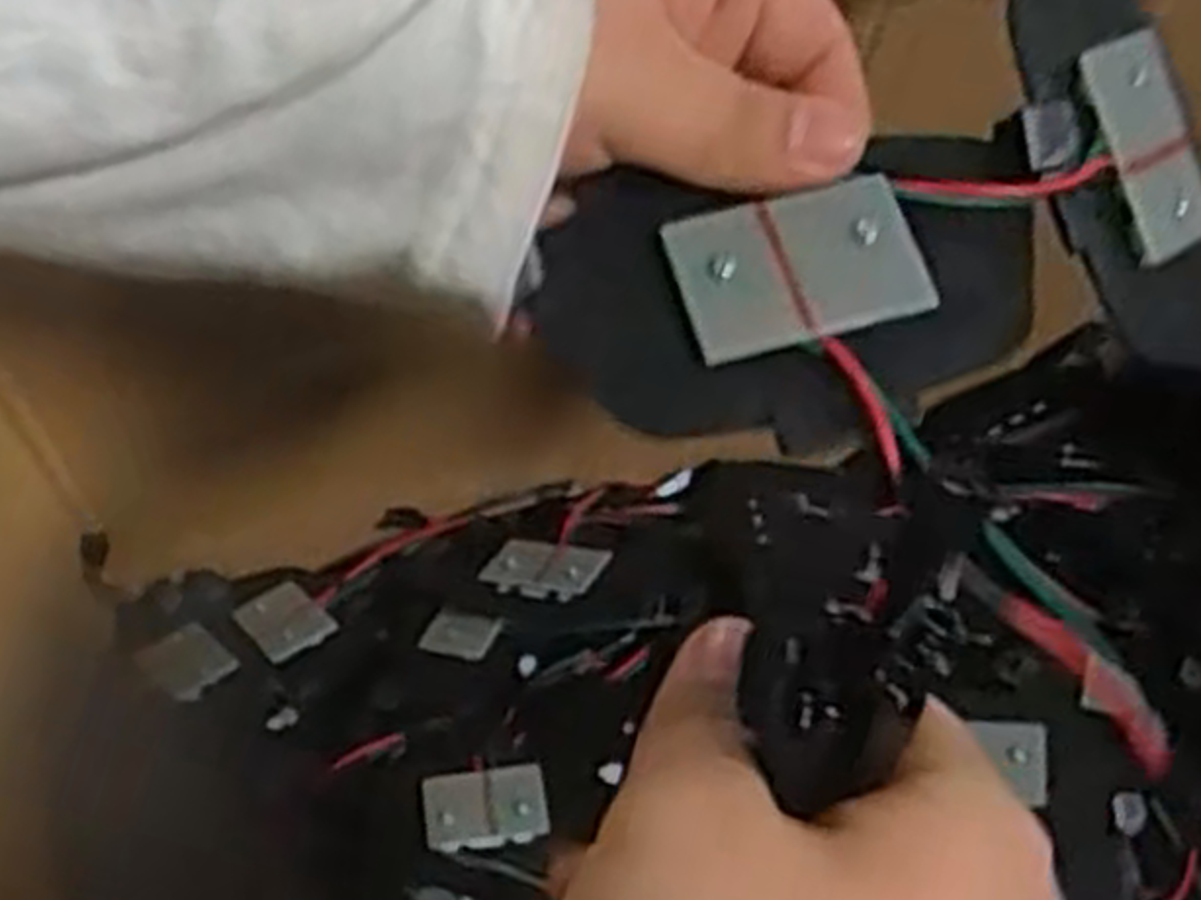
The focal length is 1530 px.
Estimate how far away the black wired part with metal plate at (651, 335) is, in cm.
29.8
